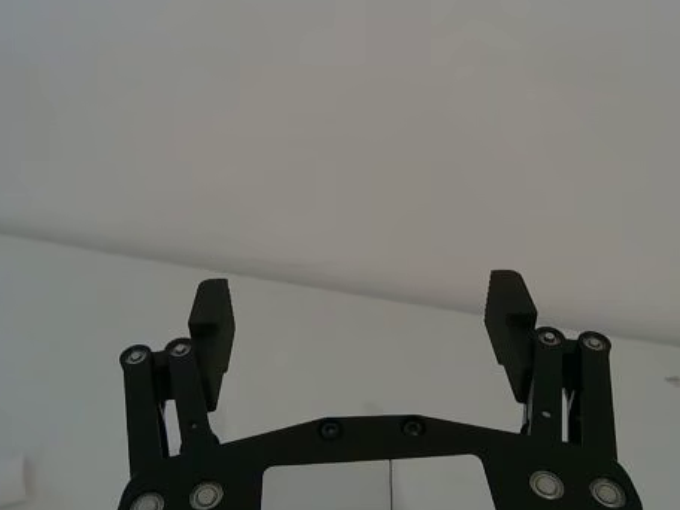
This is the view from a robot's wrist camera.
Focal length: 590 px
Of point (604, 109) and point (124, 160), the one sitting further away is point (124, 160).
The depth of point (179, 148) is 14.5in.
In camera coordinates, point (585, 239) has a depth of 14.1in.
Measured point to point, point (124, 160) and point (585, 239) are 11.7in apart.
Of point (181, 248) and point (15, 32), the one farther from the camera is point (181, 248).
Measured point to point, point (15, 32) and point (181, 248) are 6.6in apart.
